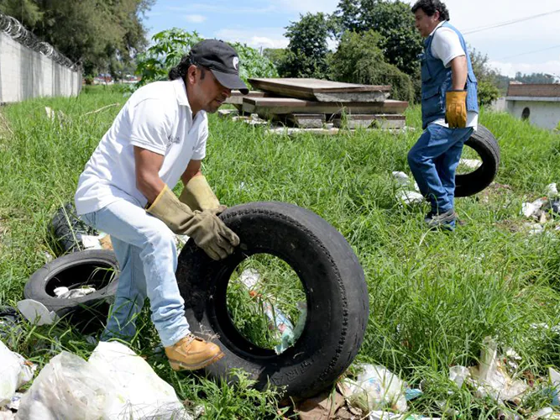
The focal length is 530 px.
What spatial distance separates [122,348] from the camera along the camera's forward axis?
8.16 feet

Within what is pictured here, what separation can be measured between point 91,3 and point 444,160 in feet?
87.8

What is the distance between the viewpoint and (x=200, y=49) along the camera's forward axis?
2.57 m

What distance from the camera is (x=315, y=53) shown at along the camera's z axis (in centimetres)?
3238

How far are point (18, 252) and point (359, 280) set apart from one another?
2.68m

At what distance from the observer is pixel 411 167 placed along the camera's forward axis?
4.85 m

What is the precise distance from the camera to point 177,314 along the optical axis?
2.46m

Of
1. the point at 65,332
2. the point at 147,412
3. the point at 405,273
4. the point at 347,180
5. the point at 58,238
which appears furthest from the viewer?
the point at 347,180

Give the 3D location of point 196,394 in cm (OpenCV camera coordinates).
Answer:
(-40, 88, 255)

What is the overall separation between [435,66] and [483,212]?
1.55 m

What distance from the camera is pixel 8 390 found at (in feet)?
7.69

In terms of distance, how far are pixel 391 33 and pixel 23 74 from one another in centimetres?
1885

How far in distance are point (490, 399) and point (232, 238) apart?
1.42 meters

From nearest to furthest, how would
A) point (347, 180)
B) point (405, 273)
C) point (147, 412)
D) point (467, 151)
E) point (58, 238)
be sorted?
point (147, 412)
point (405, 273)
point (58, 238)
point (347, 180)
point (467, 151)

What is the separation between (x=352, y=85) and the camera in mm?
8259

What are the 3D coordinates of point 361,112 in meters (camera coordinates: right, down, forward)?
(1.25, -1.48, 8.16)

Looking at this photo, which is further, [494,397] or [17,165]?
[17,165]

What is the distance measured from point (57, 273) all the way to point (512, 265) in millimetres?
3129

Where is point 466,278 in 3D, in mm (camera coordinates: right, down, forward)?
(1086, 399, 3110)

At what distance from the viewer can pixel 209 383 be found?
8.23ft

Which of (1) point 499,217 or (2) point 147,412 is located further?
(1) point 499,217

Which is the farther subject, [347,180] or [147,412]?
[347,180]

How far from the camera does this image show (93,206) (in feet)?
8.33
